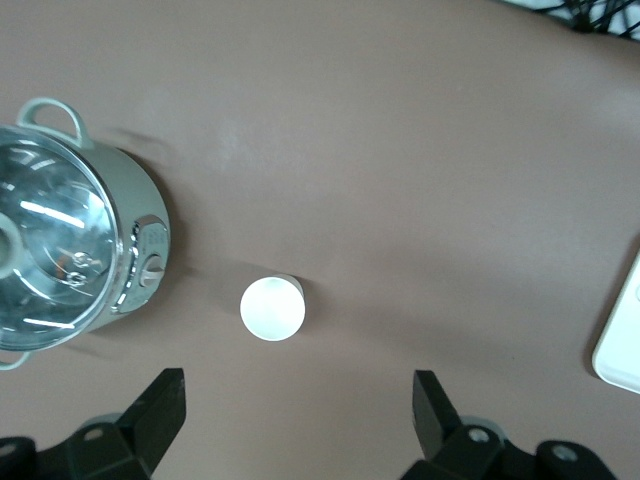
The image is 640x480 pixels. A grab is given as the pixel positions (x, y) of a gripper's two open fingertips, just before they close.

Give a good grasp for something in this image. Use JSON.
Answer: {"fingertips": [[246, 283], [306, 322]]}

